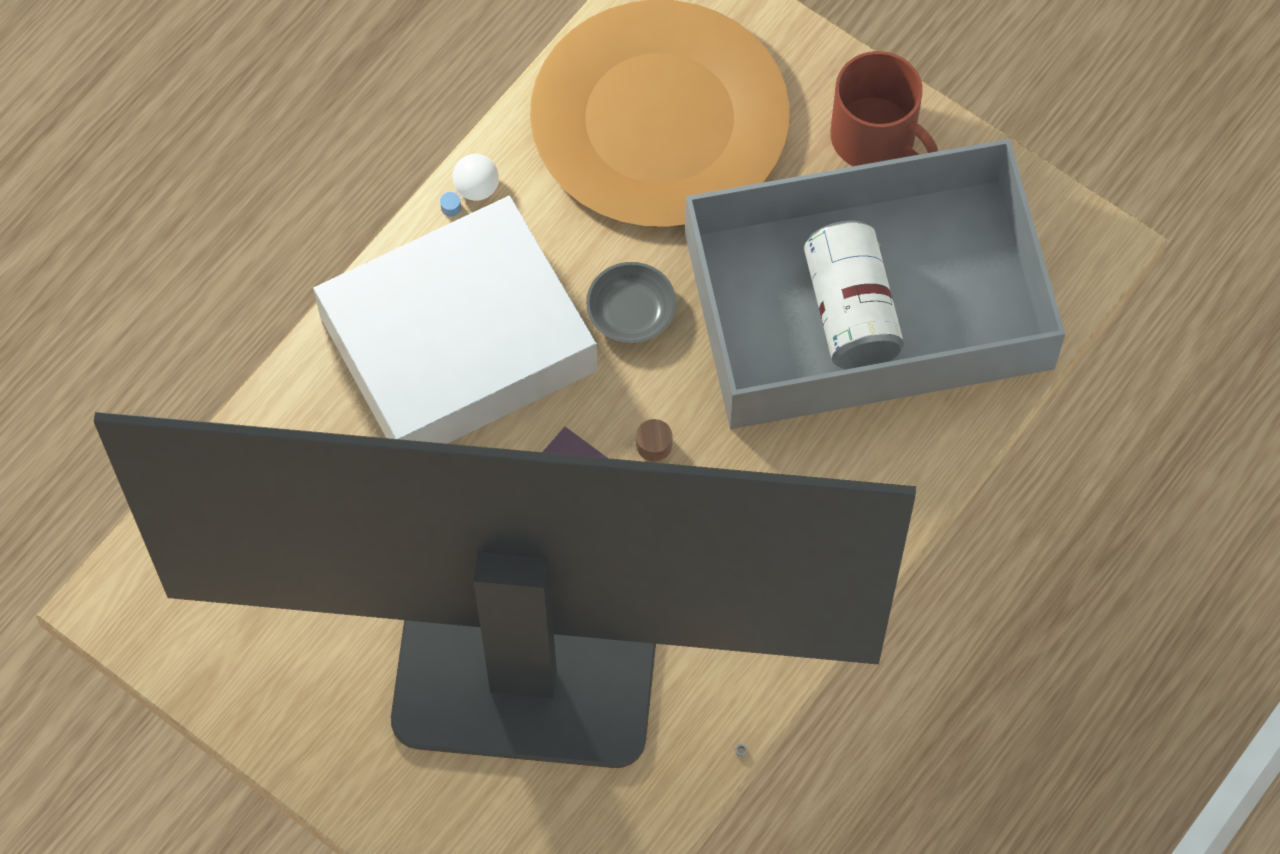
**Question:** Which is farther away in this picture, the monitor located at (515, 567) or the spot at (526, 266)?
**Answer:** spot at (526, 266)

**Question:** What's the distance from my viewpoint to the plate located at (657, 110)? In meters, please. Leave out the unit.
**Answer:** 2.81

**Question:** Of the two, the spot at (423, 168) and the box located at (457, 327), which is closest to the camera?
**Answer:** box located at (457, 327)

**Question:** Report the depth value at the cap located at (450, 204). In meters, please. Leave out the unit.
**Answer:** 2.76

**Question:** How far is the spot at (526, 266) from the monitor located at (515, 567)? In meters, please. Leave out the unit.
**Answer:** 0.43

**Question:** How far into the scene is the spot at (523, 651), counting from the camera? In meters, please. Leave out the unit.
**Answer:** 2.47

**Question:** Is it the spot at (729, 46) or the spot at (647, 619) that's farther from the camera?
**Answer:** spot at (729, 46)

